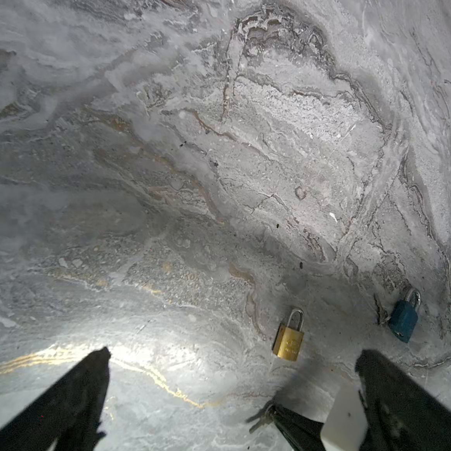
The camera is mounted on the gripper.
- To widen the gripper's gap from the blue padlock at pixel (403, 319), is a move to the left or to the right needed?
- left
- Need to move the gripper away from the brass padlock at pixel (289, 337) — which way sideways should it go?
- left
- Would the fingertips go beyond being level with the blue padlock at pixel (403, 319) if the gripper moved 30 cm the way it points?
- yes
